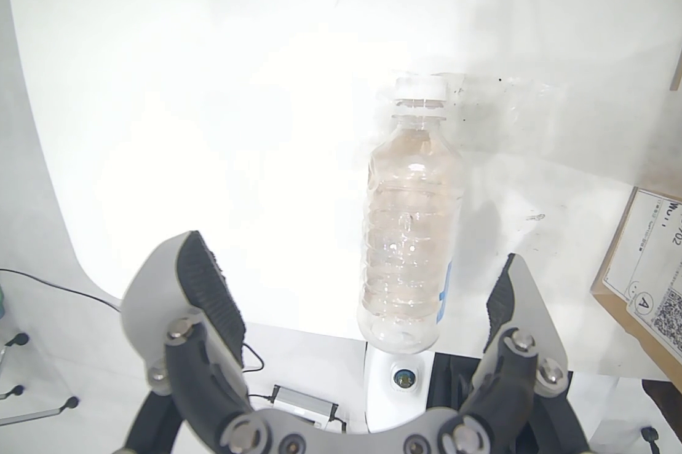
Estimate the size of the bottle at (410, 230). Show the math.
True size: about 17.8 cm
Edges: (399, 353), (426, 77)
Apparent size = sqrt((426 - 399)^2 + (353 - 77)^2) = 277 px
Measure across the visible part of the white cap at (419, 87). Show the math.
True size: about 2.8 cm
Edges: (395, 86), (447, 89)
Apparent size = sqrt((447 - 395)^2 + (89 - 86)^2) = 52 px
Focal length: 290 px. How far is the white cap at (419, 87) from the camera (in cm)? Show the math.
Depth = focal length * true size / apparent size = 290 * 2.8 / 52 = 15.6 cm
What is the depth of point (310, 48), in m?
0.191
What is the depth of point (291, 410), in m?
1.203
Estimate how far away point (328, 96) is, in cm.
20.2
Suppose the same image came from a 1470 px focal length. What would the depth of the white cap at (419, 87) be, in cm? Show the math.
Depth = focal length * true size / apparent size = 1470 * 2.8 / 52 = 79.2 cm
